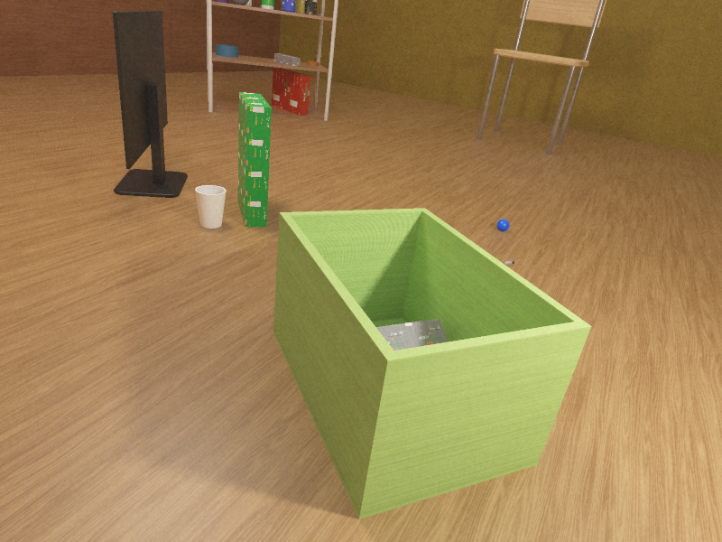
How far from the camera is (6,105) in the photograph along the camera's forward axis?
2.10 metres

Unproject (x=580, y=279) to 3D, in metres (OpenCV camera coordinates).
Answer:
(0.540, 0.021, 1.220)

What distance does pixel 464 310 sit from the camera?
0.76 metres

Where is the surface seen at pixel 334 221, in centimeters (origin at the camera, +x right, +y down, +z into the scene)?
(-4.3, -7.9, 79.3)

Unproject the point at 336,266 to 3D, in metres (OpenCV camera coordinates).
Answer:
(-0.042, -0.008, 0.833)

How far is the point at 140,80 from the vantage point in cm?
124.0

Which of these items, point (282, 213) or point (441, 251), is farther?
point (441, 251)

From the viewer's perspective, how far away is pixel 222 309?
2.965ft

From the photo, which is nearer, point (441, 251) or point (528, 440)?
point (528, 440)

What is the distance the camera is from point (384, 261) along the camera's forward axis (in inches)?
34.22

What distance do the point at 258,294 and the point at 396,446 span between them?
0.52 metres

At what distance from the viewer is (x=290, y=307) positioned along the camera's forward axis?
74.9 cm

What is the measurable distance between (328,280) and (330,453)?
0.22 metres

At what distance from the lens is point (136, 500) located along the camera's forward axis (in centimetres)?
54.3

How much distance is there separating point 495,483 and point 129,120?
1071 mm

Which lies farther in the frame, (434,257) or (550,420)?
(434,257)

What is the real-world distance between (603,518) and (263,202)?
0.96m

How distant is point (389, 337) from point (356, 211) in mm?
213

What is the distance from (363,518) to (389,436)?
12.0 cm

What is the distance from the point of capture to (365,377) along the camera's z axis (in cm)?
50.8

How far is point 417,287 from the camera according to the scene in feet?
2.91
